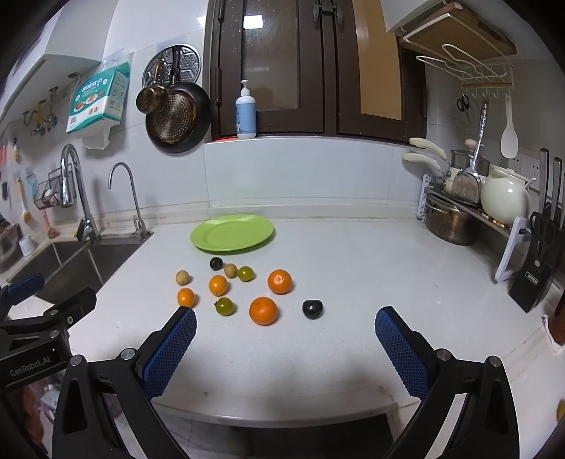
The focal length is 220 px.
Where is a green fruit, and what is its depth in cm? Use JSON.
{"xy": [224, 305], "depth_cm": 30.5}
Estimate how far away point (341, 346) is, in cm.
26.0
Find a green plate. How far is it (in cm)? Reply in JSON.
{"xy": [226, 233], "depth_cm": 56.8}
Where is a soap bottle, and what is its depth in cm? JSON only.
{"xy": [246, 118], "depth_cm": 54.3}
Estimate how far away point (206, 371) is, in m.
0.223
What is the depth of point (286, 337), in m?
0.278
